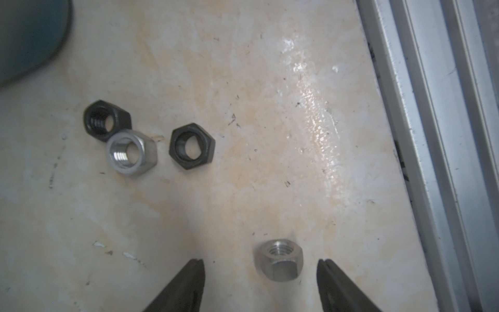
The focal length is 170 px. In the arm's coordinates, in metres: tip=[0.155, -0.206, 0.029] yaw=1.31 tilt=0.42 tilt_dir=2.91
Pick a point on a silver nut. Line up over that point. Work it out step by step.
Silver nut: pixel (279, 261)
Where the gripper would land: (256, 245)
Gap right in the picture: about 0.013 m
Gap up in the picture: about 0.001 m
Picture right, in the arm's axes = (cos(yaw), sin(yaw)) = (cos(1.31), sin(1.31)) = (0.258, 0.966)
Picture up, in the arm's axes = (-sin(yaw), cos(yaw)) = (-0.966, 0.258)
Move = gap right * picture right + gap up * picture up = 0.013 * (0.258, 0.966) + 0.001 * (-0.966, 0.258) = (0.002, 0.013) m
Goal = tip + move = (0.155, -0.206) + (0.002, 0.013) = (0.157, -0.193) m
Distance to move = sqrt(0.002^2 + 0.013^2) = 0.013 m
Lined up already (within 0.02 m)? 0.013 < 0.02, so yes
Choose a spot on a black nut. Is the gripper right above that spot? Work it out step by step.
Black nut: pixel (191, 146)
Where the gripper would land: (256, 245)
Gap right in the picture: about -0.042 m
Gap up in the picture: about 0.061 m
Picture right, in the arm's axes = (cos(yaw), sin(yaw)) = (cos(1.31), sin(1.31)) = (0.258, 0.966)
Picture up, in the arm's axes = (-sin(yaw), cos(yaw)) = (-0.966, 0.258)
Move = gap right * picture right + gap up * picture up = -0.042 * (0.258, 0.966) + 0.061 * (-0.966, 0.258) = (-0.070, -0.025) m
Goal = tip + move = (0.155, -0.206) + (-0.070, -0.025) = (0.085, -0.231) m
Distance to move = sqrt((-0.070)^2 + (-0.025)^2) = 0.074 m
Lined up (within 0.02 m)? 0.074 >= 0.02, so no
